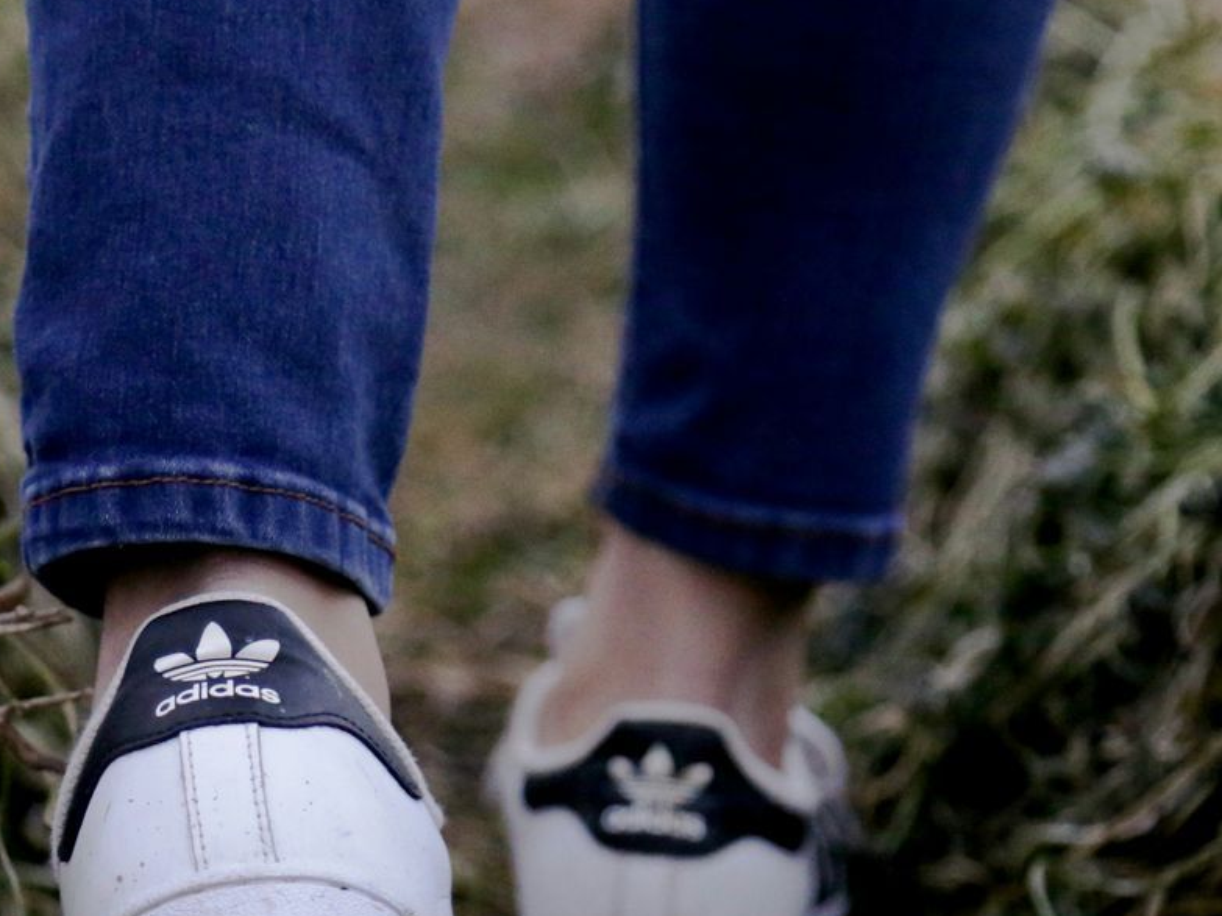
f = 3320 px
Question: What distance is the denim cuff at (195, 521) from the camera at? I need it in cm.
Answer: Maybe 74.4 centimeters.

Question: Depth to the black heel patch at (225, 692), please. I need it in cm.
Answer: Estimated at 74.5 centimeters.

